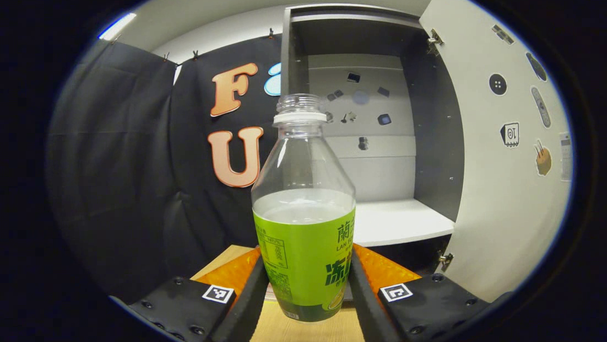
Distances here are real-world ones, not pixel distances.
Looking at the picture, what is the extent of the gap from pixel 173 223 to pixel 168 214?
0.216 ft

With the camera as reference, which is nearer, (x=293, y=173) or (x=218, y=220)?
(x=293, y=173)

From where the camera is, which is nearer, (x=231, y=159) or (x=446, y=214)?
(x=446, y=214)

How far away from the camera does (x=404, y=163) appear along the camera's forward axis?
50.8 cm

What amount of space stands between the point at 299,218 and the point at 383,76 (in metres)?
0.653

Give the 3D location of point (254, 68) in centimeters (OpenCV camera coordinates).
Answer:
(-26.3, -60.8, 75.0)

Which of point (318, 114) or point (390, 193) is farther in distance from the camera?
point (390, 193)

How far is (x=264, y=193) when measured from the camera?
0.319 ft

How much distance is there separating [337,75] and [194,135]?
80.7 cm

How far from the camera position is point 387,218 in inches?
14.88

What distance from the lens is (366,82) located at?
0.519 m

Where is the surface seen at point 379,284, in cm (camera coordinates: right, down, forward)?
(4.3, 7.5, 7.4)

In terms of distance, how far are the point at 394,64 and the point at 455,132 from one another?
42.3 centimetres

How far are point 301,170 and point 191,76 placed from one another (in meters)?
1.201

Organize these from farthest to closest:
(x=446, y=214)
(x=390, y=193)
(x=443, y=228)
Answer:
(x=390, y=193), (x=446, y=214), (x=443, y=228)

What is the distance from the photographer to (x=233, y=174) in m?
0.829

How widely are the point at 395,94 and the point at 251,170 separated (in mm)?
715

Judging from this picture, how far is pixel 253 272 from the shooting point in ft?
0.319

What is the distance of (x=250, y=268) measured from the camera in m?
0.101

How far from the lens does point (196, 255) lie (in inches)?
31.98

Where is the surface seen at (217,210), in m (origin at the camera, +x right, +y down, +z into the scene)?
(-0.480, 0.254, 0.883)

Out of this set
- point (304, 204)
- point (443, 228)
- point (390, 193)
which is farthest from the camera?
point (390, 193)

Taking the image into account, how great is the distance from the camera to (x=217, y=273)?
87 mm
